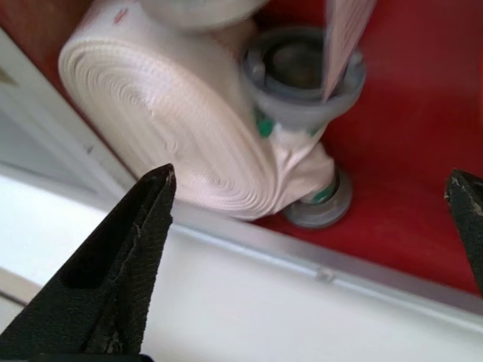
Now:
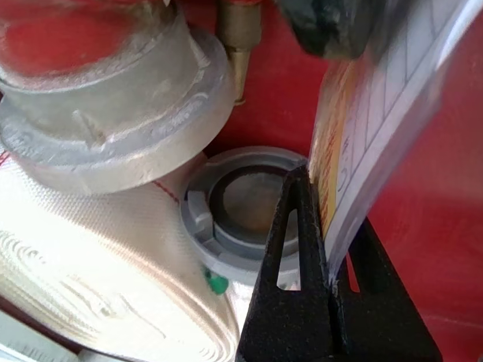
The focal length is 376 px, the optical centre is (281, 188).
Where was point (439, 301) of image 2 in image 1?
[444, 181]
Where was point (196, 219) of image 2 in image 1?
[253, 69]
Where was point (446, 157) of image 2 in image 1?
[452, 36]
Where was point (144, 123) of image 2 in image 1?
out of view
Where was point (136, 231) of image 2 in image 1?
[211, 74]
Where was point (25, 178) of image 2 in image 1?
[138, 27]
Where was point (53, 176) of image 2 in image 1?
[171, 11]
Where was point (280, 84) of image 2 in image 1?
out of view
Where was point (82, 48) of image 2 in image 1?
out of view
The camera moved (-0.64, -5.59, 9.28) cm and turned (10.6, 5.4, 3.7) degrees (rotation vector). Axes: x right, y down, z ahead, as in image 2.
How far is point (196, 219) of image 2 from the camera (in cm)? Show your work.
In image 1: (253, 69)
Lens distortion: small
Corrected for the turn = (253, 69) rotated by (-10.6, -5.4, -3.7) degrees = (214, 144)
Parallax in y = 144 − 219 = -75 px
Pixels from centre = 144 − 188 = -44 px
Depth = (focal length × move down − pixels from centre × move ahead) ÷ parallax = (376 × (-5.59) − (-44) × 9.28) ÷ (-75) = (-2101.84 − (-408.32)) ÷ (-75) = -1693.52 ÷ (-75) = 22.6 cm
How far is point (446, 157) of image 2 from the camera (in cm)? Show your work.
In image 1: (452, 36)
Lens distortion: small
Corrected for the turn = (452, 36) rotated by (-10.6, -5.4, -3.7) degrees = (396, 107)
Parallax in x = 396 − 446 = -50 px
Pixels from centre = 396 − 281 = 115 px
Depth = (focal length × move right − pixels from centre × move ahead) ÷ parallax = (376 × (-0.64) − 115 × 9.28) ÷ (-50) = (-240.64 − 1067.2) ÷ (-50) = -1307.84 ÷ (-50) = 26.2 cm
